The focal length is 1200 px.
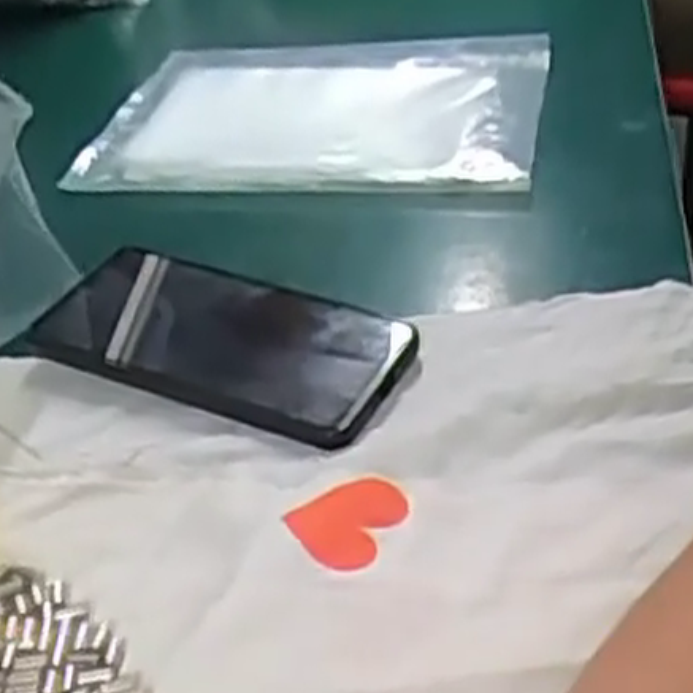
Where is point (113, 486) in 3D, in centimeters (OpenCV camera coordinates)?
(-8.9, 5.4, 47.3)

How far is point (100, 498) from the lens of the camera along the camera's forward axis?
0.469 m

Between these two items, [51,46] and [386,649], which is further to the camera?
[51,46]

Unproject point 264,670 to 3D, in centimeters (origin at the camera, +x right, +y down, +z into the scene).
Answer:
(-2.7, 10.5, 39.3)

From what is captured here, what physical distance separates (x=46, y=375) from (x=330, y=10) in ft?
2.092

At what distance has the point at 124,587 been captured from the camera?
0.428 m

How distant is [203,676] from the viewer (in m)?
0.393

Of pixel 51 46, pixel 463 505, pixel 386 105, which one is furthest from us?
pixel 51 46

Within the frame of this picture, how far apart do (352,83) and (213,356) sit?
289 millimetres

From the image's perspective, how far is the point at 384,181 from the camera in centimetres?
65.8

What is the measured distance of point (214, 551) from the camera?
44.0 cm

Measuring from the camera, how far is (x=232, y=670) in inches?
15.53

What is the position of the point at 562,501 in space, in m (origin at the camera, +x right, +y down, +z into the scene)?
(0.080, 0.058, 0.441)

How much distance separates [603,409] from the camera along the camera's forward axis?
476 millimetres

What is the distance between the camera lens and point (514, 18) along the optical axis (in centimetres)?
103.8

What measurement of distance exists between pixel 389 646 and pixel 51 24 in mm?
692

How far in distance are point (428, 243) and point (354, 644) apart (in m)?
0.258

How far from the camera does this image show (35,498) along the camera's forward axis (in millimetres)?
476

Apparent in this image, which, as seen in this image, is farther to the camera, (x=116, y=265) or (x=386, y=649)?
(x=116, y=265)

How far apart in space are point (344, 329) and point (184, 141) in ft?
0.788

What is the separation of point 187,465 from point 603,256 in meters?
0.226

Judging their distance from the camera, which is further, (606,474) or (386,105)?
(386,105)

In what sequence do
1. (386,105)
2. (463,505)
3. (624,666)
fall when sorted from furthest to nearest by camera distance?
(386,105) → (463,505) → (624,666)
